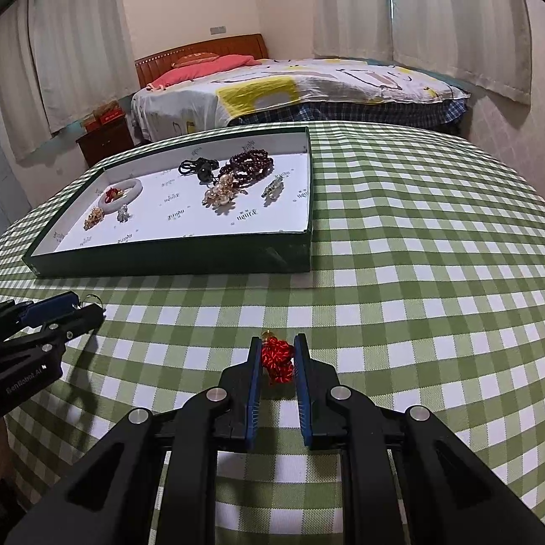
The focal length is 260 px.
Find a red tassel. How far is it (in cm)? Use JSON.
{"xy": [276, 352], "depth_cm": 11.5}
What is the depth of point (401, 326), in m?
0.138
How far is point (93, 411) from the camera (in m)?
0.118
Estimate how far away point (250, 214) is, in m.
0.222
